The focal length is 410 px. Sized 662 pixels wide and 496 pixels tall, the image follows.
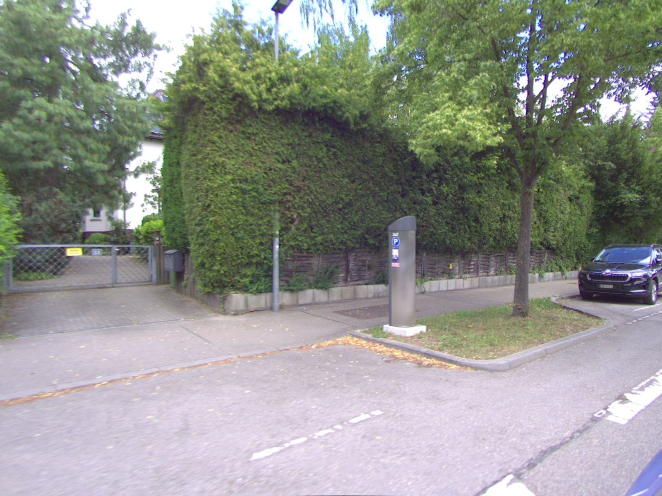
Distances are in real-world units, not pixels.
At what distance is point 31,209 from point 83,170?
1.99 meters

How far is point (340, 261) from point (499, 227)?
240 inches

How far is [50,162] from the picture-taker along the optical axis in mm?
13857

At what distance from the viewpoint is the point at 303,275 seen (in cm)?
916

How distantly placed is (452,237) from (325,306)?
16.2 feet

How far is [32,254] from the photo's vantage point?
12958 mm

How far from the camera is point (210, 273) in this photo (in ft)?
27.3

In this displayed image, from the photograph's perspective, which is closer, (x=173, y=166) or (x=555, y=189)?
(x=173, y=166)

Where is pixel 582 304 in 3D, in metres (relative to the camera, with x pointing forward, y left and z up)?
(10.36, -6.49, -1.39)

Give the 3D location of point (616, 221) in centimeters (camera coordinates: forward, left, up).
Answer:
(1716, -1225, 111)

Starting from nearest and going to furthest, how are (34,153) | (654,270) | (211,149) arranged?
1. (211,149)
2. (654,270)
3. (34,153)

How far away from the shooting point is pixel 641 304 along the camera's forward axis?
33.6ft

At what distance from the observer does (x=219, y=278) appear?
27.1ft

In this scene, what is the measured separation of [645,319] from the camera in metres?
8.24

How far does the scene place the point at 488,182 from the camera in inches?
482

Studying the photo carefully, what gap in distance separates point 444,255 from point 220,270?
7.01m

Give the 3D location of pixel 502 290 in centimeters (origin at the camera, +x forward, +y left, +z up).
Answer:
(1208, -513, -123)

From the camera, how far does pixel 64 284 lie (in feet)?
36.8

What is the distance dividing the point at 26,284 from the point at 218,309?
24.4 feet

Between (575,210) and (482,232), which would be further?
(575,210)

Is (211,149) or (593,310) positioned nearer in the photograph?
(211,149)

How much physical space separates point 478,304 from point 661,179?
38.9 ft

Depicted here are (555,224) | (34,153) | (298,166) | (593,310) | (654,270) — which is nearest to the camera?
(298,166)
